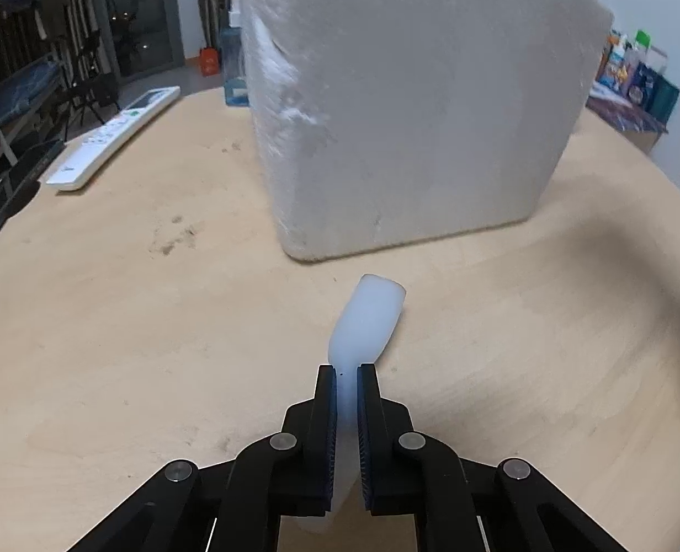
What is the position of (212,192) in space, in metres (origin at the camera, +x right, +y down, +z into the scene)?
(-0.088, -0.058, 0.219)

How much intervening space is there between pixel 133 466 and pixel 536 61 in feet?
0.822

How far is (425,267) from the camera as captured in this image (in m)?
0.183

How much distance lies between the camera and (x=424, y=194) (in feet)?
0.532

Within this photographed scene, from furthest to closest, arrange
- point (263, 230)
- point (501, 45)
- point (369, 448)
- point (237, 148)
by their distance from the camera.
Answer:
point (237, 148), point (263, 230), point (501, 45), point (369, 448)

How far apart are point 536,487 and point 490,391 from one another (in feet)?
0.303

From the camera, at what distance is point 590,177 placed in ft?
0.880

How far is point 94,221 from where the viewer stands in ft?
0.663

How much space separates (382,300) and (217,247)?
0.099 meters

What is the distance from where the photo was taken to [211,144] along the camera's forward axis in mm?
262

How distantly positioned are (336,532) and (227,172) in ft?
0.764

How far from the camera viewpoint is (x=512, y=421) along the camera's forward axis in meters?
0.129

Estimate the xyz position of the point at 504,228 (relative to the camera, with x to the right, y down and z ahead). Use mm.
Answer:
(110, -33, 207)

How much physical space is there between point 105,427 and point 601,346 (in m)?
0.266

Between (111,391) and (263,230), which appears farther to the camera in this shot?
(263,230)

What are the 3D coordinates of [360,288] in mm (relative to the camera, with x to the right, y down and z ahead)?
(10, 6, 163)

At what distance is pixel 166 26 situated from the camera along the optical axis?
2.291 meters

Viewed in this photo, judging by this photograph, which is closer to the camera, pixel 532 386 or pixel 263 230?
pixel 532 386

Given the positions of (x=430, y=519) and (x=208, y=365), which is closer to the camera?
(x=430, y=519)

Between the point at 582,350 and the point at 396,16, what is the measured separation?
7.23 inches

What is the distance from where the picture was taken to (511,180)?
17.1 centimetres

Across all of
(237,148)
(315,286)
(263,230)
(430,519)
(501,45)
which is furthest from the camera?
(237,148)

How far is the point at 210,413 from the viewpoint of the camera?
0.129 m
